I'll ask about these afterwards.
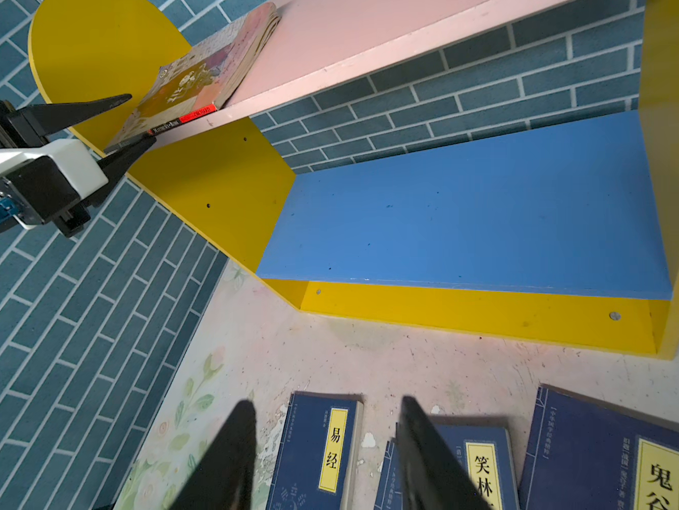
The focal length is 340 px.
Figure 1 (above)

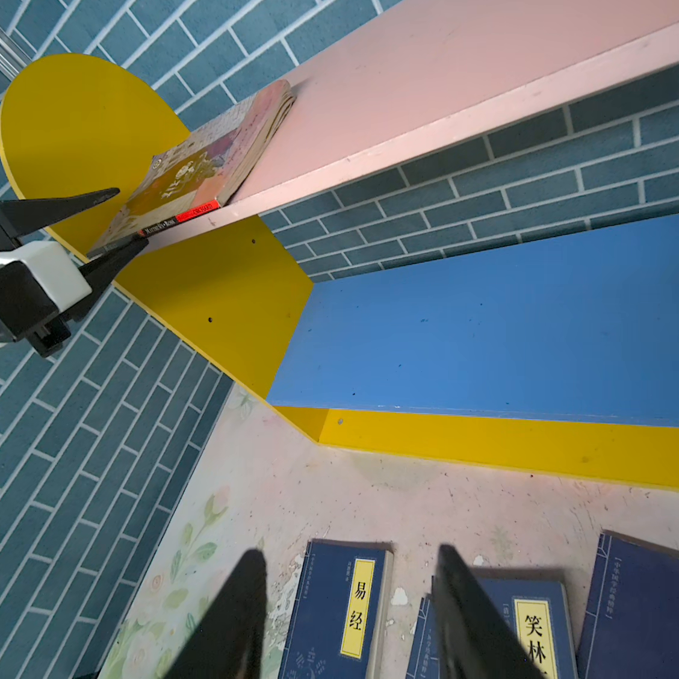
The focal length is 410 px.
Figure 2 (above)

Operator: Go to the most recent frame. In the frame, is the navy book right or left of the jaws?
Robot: right
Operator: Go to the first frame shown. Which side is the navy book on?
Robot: right
